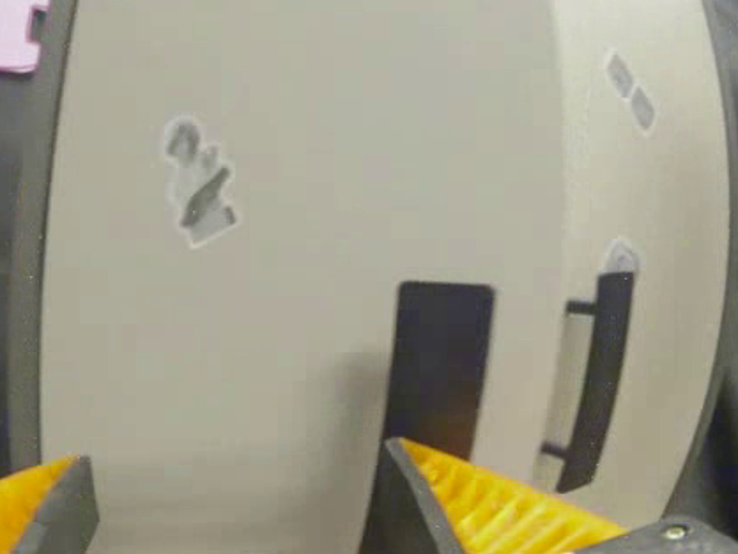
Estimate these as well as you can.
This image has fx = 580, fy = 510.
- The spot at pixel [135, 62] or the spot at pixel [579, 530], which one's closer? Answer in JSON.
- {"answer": "spot at pixel [579, 530]"}
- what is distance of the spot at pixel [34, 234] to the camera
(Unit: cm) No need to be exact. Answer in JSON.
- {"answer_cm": 29}
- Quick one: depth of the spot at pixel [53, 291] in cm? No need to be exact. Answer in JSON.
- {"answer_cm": 29}
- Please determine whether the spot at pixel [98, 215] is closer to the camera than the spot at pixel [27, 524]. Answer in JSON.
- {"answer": false}
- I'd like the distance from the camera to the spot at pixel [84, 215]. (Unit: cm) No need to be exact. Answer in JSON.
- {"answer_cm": 28}
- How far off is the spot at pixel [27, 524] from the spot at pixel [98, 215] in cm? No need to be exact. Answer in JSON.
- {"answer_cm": 22}
